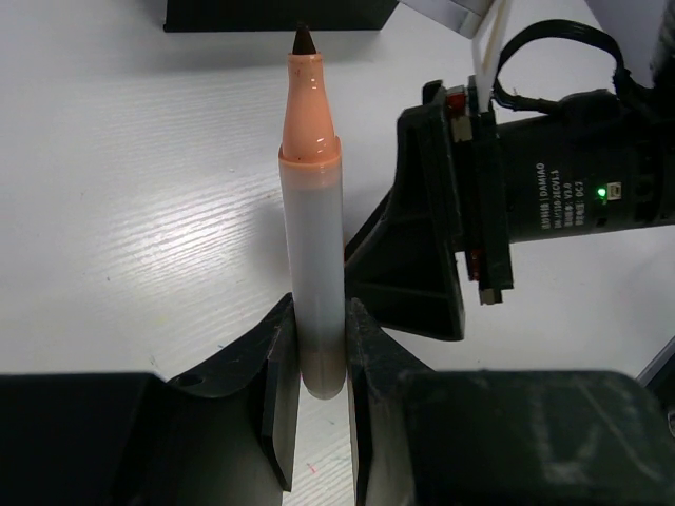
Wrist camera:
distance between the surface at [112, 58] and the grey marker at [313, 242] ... 23.3 centimeters
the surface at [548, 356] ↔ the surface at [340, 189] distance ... 29.8 centimeters
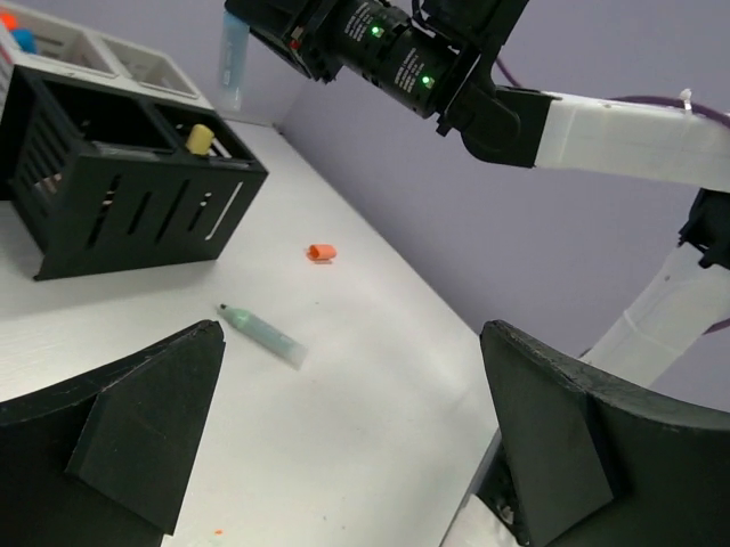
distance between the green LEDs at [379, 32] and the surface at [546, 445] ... 34.0 centimeters
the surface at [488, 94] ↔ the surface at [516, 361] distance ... 28.1 centimeters
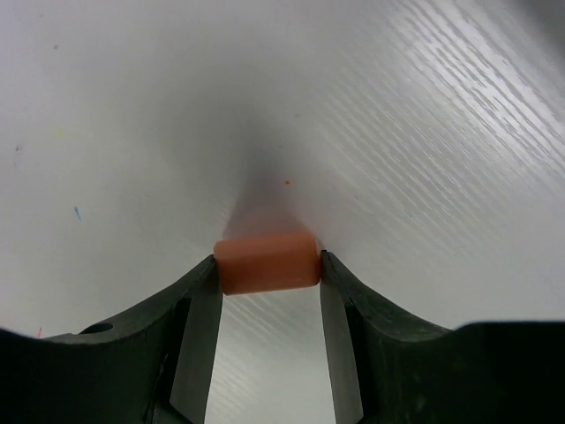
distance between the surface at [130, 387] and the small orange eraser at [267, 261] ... 8.4 centimeters
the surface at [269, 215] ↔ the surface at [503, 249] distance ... 10.0 centimeters
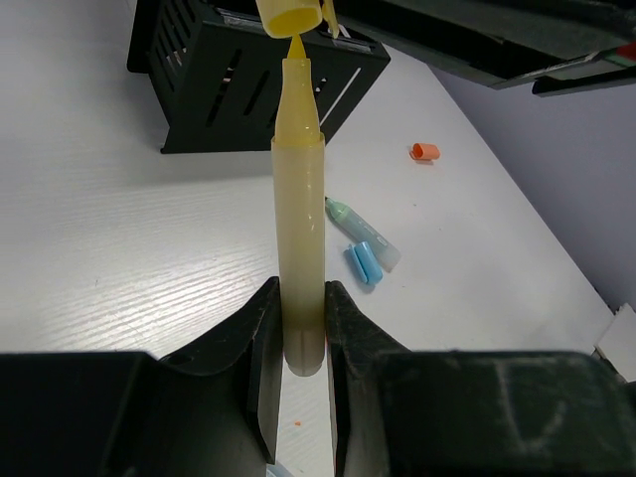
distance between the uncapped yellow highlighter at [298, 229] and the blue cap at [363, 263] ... 27.0 centimeters
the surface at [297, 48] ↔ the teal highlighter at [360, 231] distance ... 31.0 centimeters
